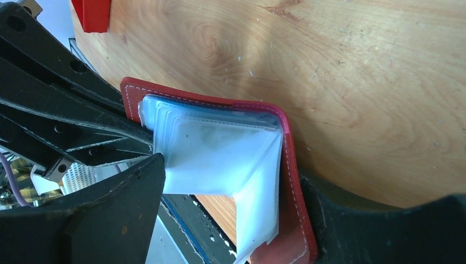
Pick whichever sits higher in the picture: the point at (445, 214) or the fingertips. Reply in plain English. The fingertips are higher in the picture.
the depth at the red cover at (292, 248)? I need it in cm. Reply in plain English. The camera is 11.4 cm from the red cover at (292, 248).
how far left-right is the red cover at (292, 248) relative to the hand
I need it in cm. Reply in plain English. Roughly 3.6 cm right.
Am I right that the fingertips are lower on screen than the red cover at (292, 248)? No.
